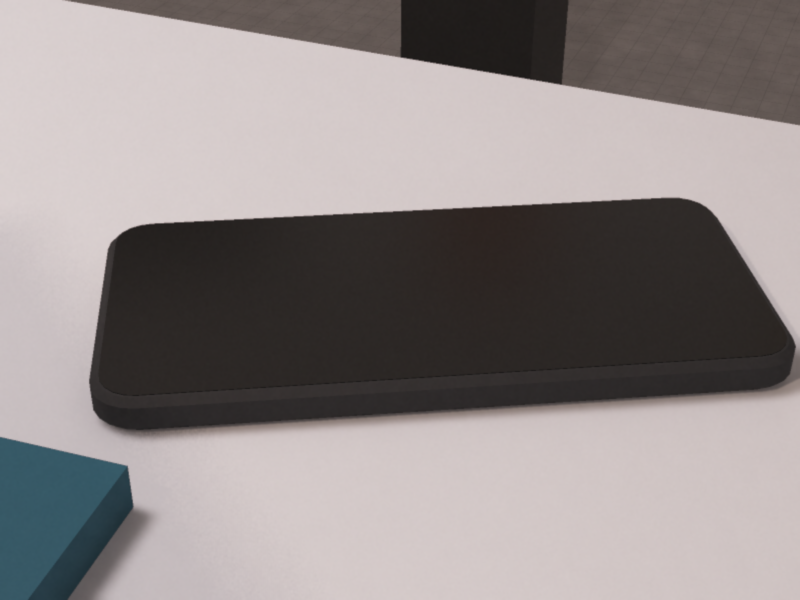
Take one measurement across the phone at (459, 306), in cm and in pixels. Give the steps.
True span ≈ 14.2 cm
Edges: (96, 329), (760, 287)
Span in pixels = √((760 - 96)² + (329 - 287)²) = 665 px
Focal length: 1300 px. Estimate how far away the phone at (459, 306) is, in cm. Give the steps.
Distance = focal length · true span / span in pixels = 1300 · 14.2 / 665 = 27.8 cm
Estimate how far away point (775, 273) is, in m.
0.30
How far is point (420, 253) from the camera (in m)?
0.29
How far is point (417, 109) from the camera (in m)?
0.38
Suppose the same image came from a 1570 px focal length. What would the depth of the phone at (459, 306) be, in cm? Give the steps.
Distance = focal length · true span / span in pixels = 1570 · 14.2 / 665 = 33.5 cm
